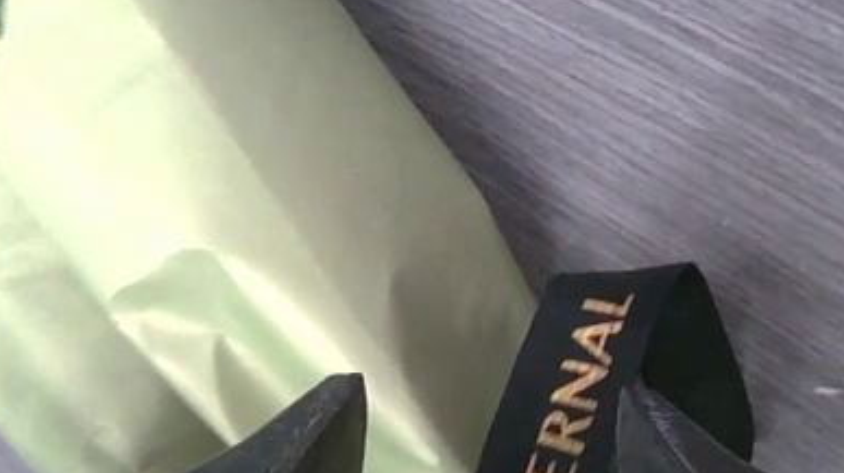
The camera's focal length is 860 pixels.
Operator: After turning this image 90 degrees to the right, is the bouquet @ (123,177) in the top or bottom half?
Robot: top
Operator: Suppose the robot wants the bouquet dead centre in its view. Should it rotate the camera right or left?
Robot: left
